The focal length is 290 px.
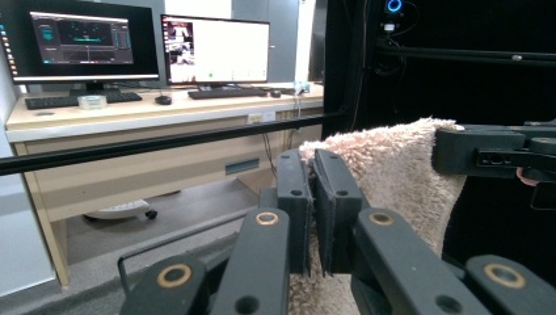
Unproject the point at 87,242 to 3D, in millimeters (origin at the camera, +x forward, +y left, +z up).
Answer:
(1484, 1005, -443)

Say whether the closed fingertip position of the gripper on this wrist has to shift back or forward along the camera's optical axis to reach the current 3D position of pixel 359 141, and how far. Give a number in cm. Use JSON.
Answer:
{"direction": "forward", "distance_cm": 3.0}

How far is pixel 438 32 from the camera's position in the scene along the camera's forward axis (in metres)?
1.17

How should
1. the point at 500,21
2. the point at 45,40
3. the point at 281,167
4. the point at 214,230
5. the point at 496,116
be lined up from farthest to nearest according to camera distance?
1. the point at 214,230
2. the point at 45,40
3. the point at 496,116
4. the point at 500,21
5. the point at 281,167

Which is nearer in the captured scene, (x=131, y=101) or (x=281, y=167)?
(x=281, y=167)

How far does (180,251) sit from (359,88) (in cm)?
121.0

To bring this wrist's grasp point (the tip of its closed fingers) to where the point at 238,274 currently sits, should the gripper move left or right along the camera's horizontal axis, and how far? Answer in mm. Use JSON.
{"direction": "left", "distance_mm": 17}

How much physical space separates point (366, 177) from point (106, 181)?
4.331 ft

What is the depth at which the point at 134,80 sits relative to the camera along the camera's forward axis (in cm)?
146.8

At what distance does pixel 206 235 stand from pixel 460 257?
4.173 feet

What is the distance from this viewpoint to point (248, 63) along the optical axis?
1.73 metres

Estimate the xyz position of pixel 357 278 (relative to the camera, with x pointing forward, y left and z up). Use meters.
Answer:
(0.074, -0.021, -0.032)

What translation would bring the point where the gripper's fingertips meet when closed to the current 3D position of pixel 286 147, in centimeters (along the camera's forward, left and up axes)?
(159.6, -3.9, 6.8)

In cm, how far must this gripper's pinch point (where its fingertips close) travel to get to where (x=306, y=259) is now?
3.7

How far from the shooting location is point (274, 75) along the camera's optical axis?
3698 millimetres

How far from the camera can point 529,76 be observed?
0.97 meters

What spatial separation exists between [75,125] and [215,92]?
0.71 meters

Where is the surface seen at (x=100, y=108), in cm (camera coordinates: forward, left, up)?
(117.1, 73.7, 20.5)

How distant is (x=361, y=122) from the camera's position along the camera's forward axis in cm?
146.2

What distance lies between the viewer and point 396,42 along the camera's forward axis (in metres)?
1.32

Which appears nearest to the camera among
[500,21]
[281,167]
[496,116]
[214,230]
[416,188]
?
[281,167]

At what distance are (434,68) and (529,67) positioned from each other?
13.06 inches

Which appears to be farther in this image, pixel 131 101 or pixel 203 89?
pixel 203 89

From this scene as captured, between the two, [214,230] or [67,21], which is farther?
[214,230]

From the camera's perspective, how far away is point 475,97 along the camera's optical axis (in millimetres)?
1126

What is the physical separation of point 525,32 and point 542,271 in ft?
2.81

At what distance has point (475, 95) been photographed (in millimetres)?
1124
